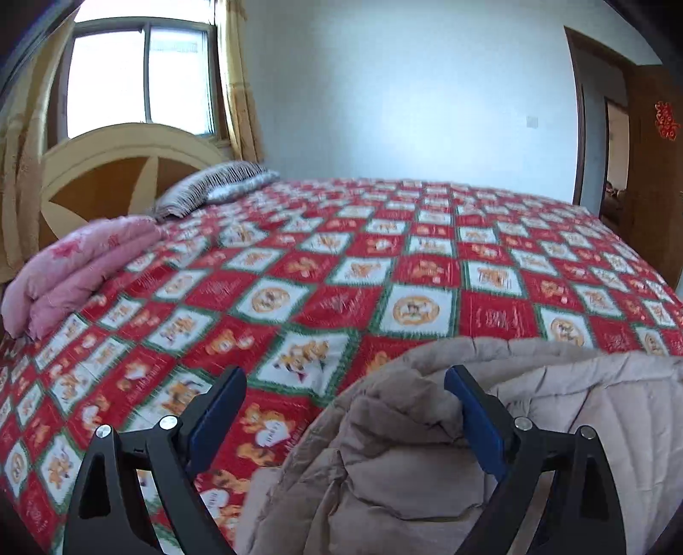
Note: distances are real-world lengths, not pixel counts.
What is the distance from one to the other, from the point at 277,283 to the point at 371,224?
0.269 meters

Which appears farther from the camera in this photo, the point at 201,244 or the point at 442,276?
the point at 201,244

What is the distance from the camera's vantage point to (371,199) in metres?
0.740

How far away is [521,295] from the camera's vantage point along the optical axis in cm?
28.1

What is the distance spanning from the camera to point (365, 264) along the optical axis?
0.394m

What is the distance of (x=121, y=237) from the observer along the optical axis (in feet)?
1.625

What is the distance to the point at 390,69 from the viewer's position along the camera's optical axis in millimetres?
1344

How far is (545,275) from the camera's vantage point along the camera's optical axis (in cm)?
31.9

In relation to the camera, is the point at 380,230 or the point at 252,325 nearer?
the point at 252,325

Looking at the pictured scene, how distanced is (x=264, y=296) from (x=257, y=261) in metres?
0.108

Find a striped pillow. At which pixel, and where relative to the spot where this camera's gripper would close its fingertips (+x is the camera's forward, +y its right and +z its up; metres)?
(212, 183), offset (0.844, -0.575, 0.513)

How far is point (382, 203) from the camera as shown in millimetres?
692

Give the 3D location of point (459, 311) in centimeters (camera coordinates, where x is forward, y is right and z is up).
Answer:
(27.0, 12.7, -2.1)

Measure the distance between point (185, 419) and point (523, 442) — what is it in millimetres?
102

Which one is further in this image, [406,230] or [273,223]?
[273,223]

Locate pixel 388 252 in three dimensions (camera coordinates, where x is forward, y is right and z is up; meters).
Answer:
(0.422, 0.073, 0.065)

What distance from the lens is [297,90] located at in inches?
63.10

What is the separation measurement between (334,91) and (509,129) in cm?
132.7

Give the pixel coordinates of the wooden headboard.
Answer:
(111, 175)

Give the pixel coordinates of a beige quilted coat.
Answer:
[427, 461]
